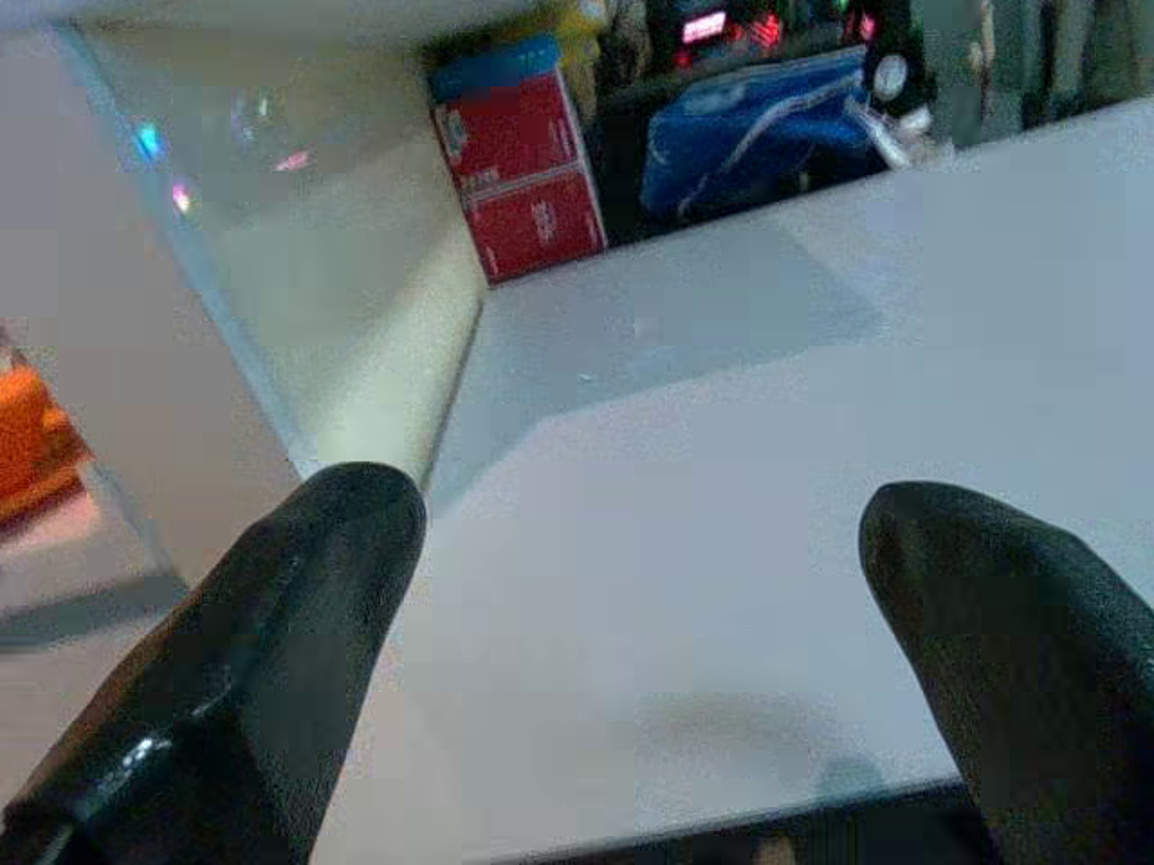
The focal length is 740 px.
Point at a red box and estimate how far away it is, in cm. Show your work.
Position in the image: (543, 220)
Opposite edges: (475, 241), (596, 205)
Span in the image = √((596 − 475)² + (241 − 205)²) = 126 px
Real span ≈ 13.1 cm
Distance = focal length × real span ÷ span in the image = 740 × 13.1 ÷ 126 = 76.9 cm
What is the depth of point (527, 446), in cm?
41.5
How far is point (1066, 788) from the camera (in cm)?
6.4
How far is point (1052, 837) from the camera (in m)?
0.067
